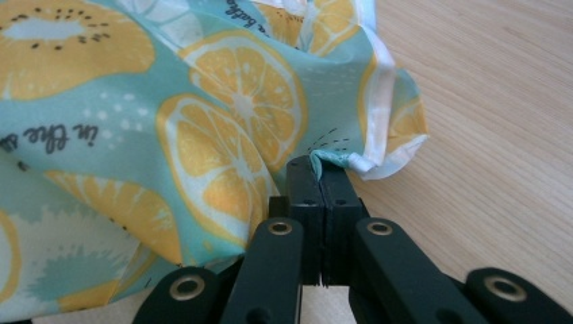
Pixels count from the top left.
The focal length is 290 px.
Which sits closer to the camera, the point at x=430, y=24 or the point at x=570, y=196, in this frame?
point at x=570, y=196
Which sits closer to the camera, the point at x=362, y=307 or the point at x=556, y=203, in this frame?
point at x=362, y=307
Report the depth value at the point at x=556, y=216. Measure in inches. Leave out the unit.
6.0
